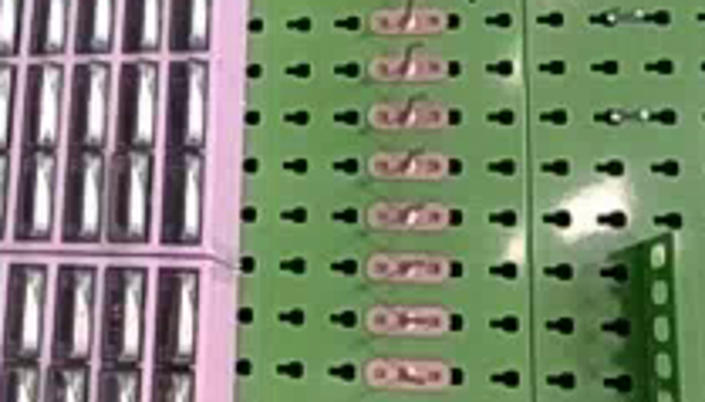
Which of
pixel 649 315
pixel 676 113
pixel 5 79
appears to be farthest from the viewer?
pixel 676 113

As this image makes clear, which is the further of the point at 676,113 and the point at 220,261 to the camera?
the point at 676,113

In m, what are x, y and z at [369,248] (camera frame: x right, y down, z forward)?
(0.013, 0.046, 0.716)

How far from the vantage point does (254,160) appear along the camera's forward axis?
0.733 metres

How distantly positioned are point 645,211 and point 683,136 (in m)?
0.080

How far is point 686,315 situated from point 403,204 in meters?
0.255

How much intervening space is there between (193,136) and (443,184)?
0.867 ft

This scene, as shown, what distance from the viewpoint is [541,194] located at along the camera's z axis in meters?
0.726

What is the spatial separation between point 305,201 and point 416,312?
0.151m

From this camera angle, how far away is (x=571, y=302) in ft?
2.328

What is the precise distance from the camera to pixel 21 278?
1.823ft

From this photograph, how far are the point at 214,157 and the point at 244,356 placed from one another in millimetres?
219

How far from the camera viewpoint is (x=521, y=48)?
74.8cm

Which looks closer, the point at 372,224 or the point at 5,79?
the point at 5,79

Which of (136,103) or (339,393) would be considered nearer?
(136,103)

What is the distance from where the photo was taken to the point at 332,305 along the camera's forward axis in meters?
0.708

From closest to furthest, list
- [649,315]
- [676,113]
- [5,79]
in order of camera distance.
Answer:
[5,79] < [649,315] < [676,113]

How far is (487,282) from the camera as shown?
0.712m

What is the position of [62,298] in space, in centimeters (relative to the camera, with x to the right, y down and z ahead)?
(-23.1, 7.8, 55.4)

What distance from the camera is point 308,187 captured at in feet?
2.380

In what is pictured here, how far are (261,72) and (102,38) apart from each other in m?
0.196

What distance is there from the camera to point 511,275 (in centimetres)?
73.0

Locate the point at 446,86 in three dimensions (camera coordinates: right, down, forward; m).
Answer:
(0.090, -0.114, 0.742)
